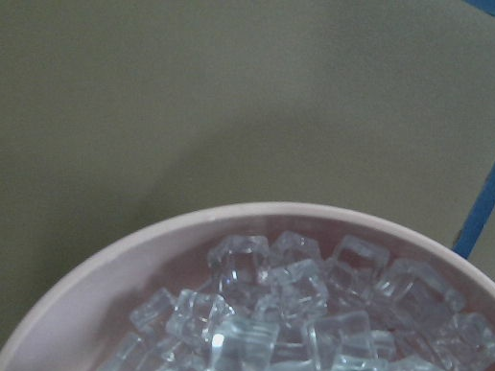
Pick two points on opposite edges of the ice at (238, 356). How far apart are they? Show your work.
Real size ~ 2.3 cm
Opposite edges: (211, 351), (268, 363)
Size in pixels = sqrt((268 - 211)**2 + (363 - 351)**2) = 58 px
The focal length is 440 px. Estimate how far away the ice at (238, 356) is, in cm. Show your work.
Depth = focal length * real size / size in pixels = 440 * 2.3 / 58 = 17.4 cm
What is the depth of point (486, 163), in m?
0.23
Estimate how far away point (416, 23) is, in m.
0.22
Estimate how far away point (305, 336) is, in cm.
17.6
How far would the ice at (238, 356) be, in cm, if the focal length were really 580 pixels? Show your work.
Depth = focal length * real size / size in pixels = 580 * 2.3 / 58 = 23.0 cm
